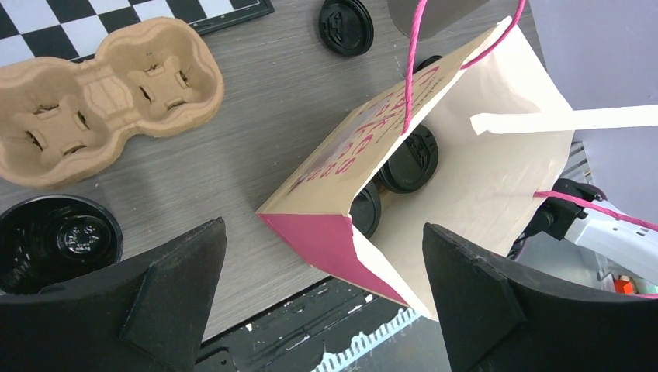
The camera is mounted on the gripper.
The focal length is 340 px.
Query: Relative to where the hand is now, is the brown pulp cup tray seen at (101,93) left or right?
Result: Easy: left.
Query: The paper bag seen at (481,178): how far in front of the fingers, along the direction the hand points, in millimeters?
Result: About 137 mm, forward only.
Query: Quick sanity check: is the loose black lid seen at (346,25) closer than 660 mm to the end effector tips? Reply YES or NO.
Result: YES
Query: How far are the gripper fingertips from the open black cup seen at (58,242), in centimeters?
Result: 31.9 cm, roughly.
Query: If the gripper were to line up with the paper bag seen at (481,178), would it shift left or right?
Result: Right, judging by the image.
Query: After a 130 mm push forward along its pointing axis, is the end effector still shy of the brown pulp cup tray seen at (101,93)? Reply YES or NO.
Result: YES
